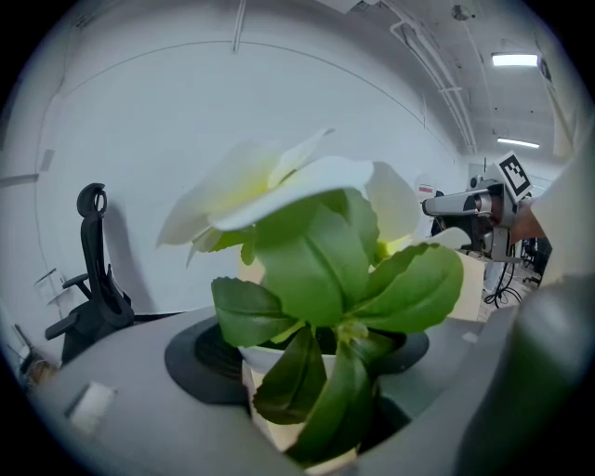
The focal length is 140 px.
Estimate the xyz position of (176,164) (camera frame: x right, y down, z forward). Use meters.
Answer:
(-0.701, -0.414, 0.599)

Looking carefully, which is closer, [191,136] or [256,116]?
[191,136]

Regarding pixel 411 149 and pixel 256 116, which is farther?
pixel 411 149

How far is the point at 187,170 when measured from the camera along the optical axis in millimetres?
641

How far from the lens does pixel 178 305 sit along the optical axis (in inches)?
33.49

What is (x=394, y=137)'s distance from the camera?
3.793ft

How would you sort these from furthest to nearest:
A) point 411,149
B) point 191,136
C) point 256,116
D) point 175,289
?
1. point 411,149
2. point 175,289
3. point 256,116
4. point 191,136

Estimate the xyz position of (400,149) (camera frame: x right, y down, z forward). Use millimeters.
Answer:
(1158, -991, 1238)

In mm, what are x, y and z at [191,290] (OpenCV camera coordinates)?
(-804, 410, 861)

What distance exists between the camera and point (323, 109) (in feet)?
2.672

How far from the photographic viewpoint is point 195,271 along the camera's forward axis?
838mm

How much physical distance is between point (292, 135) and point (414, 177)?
69.23 inches

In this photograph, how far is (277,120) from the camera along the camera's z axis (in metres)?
0.740

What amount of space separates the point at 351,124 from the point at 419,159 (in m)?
1.378

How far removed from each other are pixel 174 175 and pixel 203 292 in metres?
0.830

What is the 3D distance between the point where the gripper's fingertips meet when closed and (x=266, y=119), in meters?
1.009

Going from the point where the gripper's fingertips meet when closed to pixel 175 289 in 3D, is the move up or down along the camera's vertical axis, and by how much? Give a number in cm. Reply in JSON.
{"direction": "down", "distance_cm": 34.7}

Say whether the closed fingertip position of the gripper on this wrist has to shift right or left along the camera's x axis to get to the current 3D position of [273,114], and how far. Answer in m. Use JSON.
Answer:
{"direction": "left", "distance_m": 0.164}

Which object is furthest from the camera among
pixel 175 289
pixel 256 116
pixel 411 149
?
pixel 411 149

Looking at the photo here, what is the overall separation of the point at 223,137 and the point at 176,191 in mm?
426

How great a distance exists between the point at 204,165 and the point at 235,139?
241 mm

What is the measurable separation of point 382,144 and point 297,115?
916mm

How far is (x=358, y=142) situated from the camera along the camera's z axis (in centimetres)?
101.3

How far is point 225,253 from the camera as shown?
2.889 feet

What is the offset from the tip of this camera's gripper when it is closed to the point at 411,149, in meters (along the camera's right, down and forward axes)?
(1.426, -1.159, 1.213)

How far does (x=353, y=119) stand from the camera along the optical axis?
923 millimetres

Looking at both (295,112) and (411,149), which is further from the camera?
(411,149)
